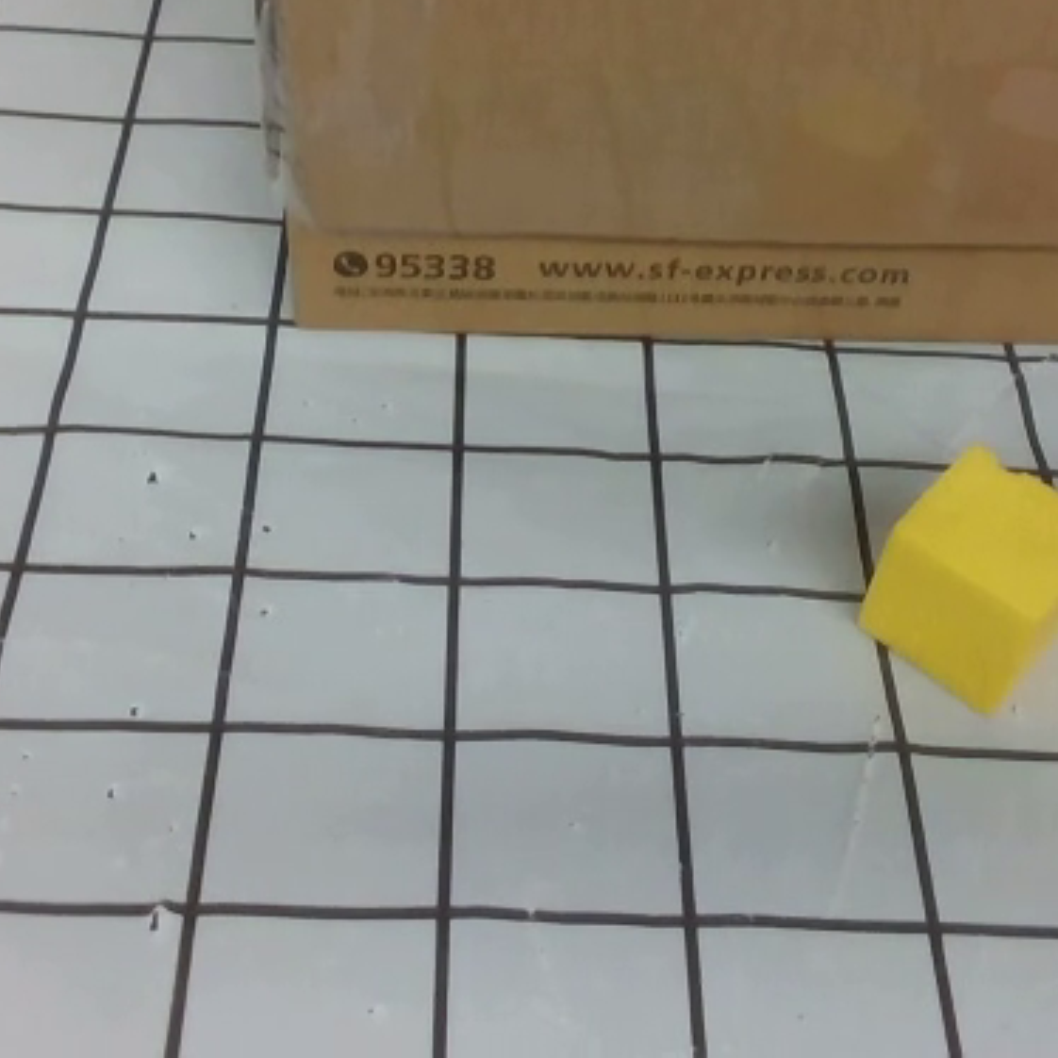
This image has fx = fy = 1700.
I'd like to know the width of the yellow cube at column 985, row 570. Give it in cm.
3.9 centimeters.
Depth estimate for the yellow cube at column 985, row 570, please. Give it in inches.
14.4 inches.
